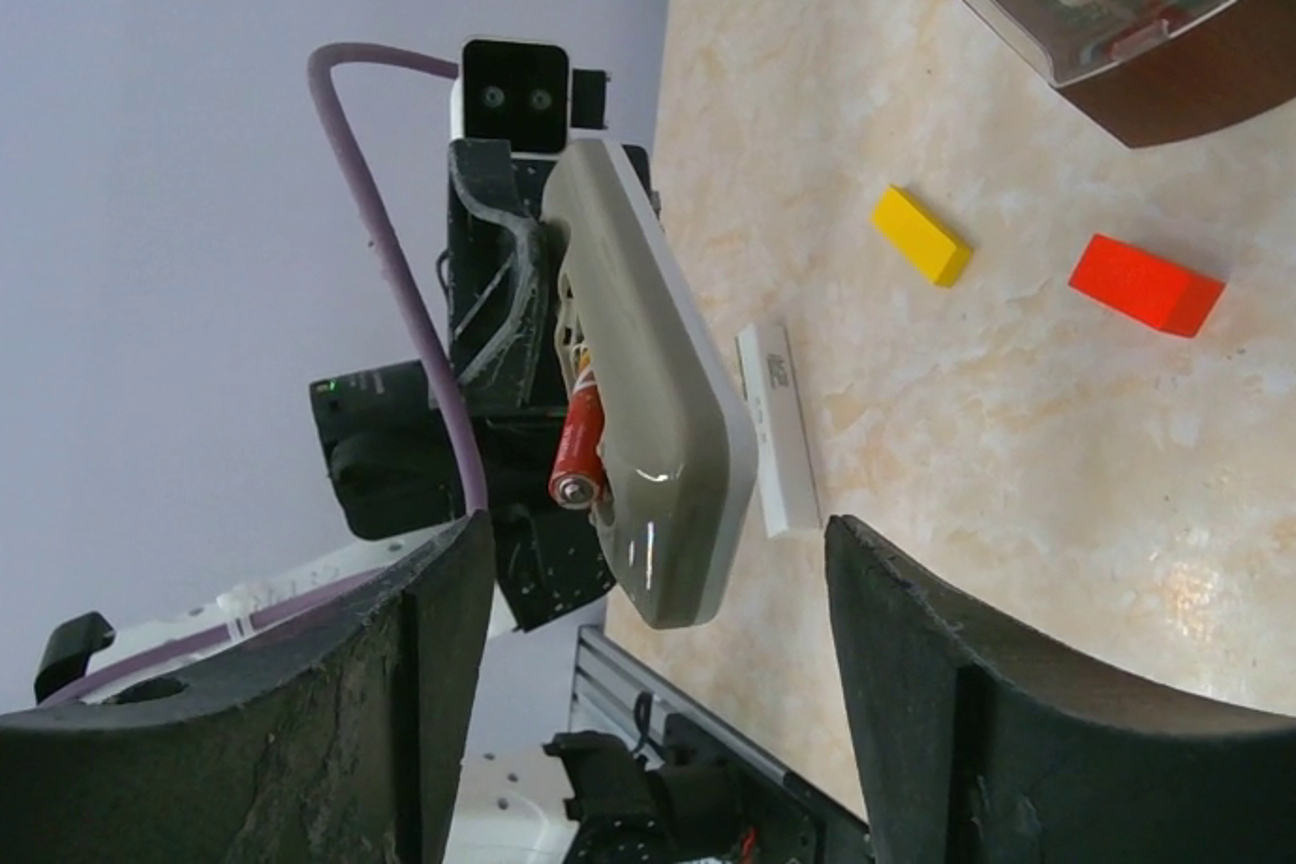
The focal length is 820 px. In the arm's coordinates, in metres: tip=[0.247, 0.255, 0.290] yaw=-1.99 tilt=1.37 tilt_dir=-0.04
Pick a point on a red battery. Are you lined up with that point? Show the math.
Red battery: at (577, 483)
Going straight down, the gripper lands at: (658, 530)
Gap right in the picture ≈ -0.009 m
Gap up in the picture ≈ 0.009 m
Picture right, in the arm's axes = (cos(yaw), sin(yaw)) = (cos(-1.99), sin(-1.99)) = (-0.407, -0.913)
Picture up, in the arm's axes = (-sin(yaw), cos(yaw)) = (0.913, -0.407)
Move = gap right * picture right + gap up * picture up = -0.009 * (-0.407, -0.913) + 0.009 * (0.913, -0.407) = (0.012, 0.005) m
Target = tip + move = (0.247, 0.255) + (0.012, 0.005) = (0.259, 0.260) m
Distance to move = sqrt(0.012^2 + 0.005^2) = 0.013 m
Lined up (within 0.02 m)? 0.013 < 0.02, so yes
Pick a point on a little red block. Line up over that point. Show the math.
Little red block: at (1126, 277)
Going straight down, the gripper lands at: (658, 530)
Gap right in the picture ≈ -0.049 m (measured parallel to the ground, though from here the point appears right of the landing spot)
Gap up in the picture ≈ 0.129 m
Picture right, in the arm's axes = (cos(yaw), sin(yaw)) = (cos(-1.99), sin(-1.99)) = (-0.407, -0.913)
Picture up, in the arm's axes = (-sin(yaw), cos(yaw)) = (0.913, -0.407)
Move = gap right * picture right + gap up * picture up = -0.049 * (-0.407, -0.913) + 0.129 * (0.913, -0.407) = (0.138, -0.008) m
Target = tip + move = (0.247, 0.255) + (0.138, -0.008) = (0.385, 0.247) m
Distance to move = sqrt(0.138^2 + (-0.008)^2) = 0.138 m
Lined up to begin with (within 0.02 m)? 0.138 >= 0.02, so no
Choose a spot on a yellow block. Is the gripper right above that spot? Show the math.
Yellow block: at (926, 243)
Going straight down, the gripper lands at: (658, 530)
Gap right in the picture ≈ -0.162 m (measured parallel to the ground, though from here the point appears right of the landing spot)
Gap up in the picture ≈ 0.198 m
Picture right, in the arm's axes = (cos(yaw), sin(yaw)) = (cos(-1.99), sin(-1.99)) = (-0.407, -0.913)
Picture up, in the arm's axes = (-sin(yaw), cos(yaw)) = (0.913, -0.407)
Move = gap right * picture right + gap up * picture up = -0.162 * (-0.407, -0.913) + 0.198 * (0.913, -0.407) = (0.247, 0.067) m
Target = tip + move = (0.247, 0.255) + (0.247, 0.067) = (0.494, 0.322) m
Distance to move = sqrt(0.247^2 + 0.067^2) = 0.256 m
Lined up (within 0.02 m)? 0.256 >= 0.02, so no
